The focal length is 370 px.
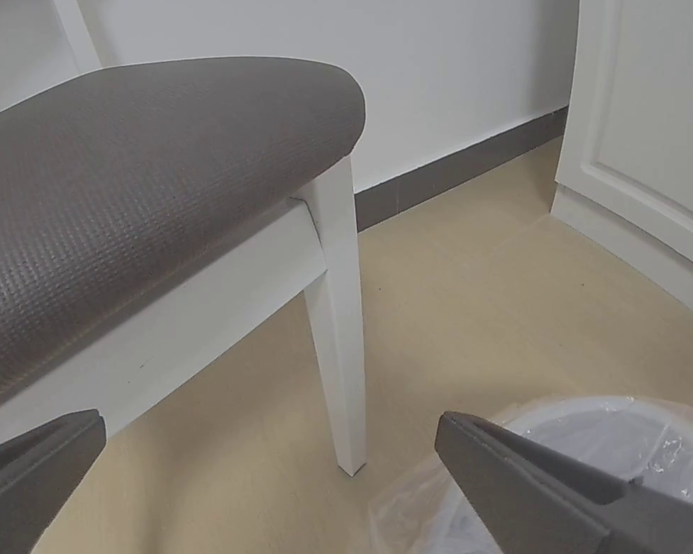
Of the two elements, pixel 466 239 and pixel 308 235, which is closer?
pixel 308 235

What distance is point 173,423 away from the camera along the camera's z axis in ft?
1.560

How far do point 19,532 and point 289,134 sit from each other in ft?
0.410

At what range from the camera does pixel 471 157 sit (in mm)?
843

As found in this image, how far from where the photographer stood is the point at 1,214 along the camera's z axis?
0.247 feet

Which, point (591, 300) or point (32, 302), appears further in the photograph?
point (591, 300)

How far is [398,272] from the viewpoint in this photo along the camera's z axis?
683mm

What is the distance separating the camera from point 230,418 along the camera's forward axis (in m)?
0.484

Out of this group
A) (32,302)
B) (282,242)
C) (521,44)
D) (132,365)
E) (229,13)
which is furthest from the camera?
(521,44)

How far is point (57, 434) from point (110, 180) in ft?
0.225

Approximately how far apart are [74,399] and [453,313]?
1.865 feet

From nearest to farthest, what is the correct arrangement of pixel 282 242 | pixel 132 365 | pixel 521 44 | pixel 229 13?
pixel 132 365, pixel 282 242, pixel 229 13, pixel 521 44

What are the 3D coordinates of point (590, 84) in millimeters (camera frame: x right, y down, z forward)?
(428, -305, 528)

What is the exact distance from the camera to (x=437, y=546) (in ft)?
0.594

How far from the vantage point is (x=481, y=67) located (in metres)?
0.704

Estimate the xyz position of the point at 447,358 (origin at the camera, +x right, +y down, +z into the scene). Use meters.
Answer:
(0.150, 0.120, 0.546)

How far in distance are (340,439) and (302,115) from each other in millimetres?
323

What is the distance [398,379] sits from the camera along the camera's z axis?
0.527 meters

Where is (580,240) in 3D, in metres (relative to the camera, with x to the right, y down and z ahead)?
(0.478, -0.063, 0.700)

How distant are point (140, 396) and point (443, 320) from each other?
526 millimetres

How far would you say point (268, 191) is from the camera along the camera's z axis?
0.107 metres

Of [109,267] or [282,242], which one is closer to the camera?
[109,267]

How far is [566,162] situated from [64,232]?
791 millimetres
